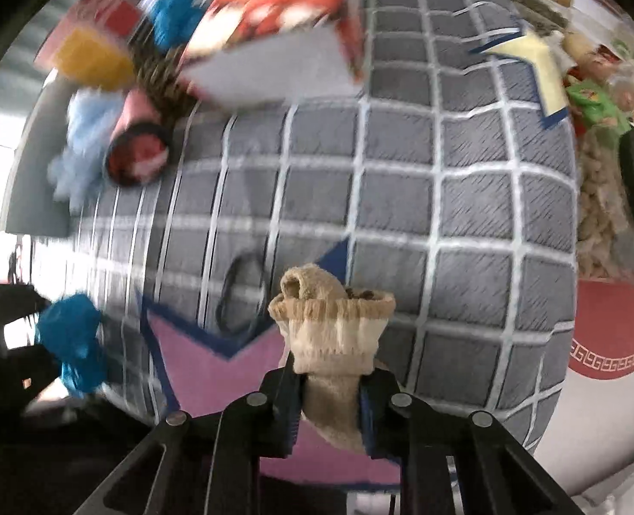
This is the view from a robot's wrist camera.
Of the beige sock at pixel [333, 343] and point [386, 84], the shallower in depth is the beige sock at pixel [333, 343].
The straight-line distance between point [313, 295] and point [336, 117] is 10 cm.
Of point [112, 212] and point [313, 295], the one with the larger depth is point [112, 212].
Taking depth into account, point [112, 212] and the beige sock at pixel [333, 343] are 23 cm apart.
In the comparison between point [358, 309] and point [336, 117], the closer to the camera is point [358, 309].
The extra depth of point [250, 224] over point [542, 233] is 6 cm.
